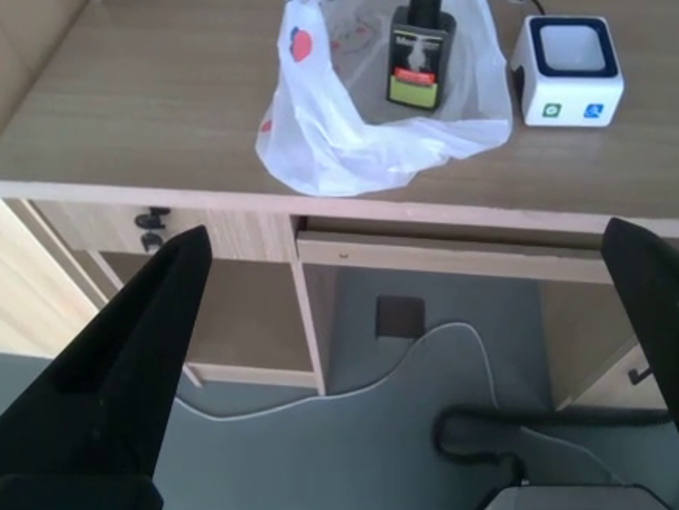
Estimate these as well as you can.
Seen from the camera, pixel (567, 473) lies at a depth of 1.054m.
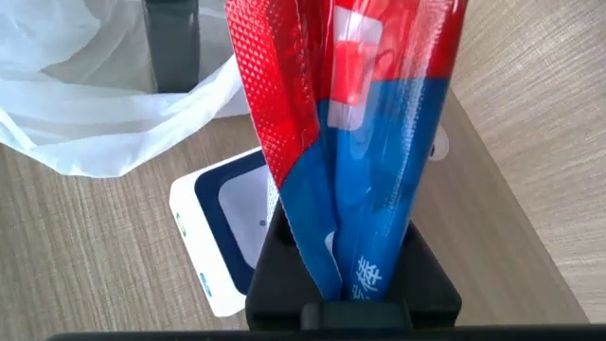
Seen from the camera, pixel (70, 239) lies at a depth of 0.214m.
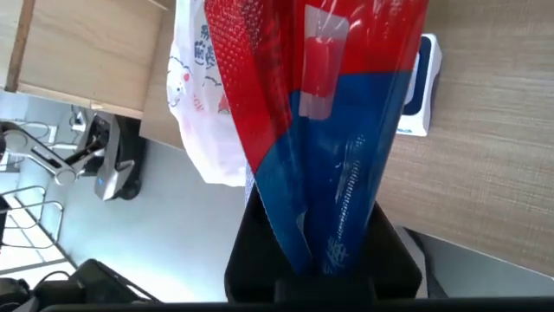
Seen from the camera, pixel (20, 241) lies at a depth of 2.542m.
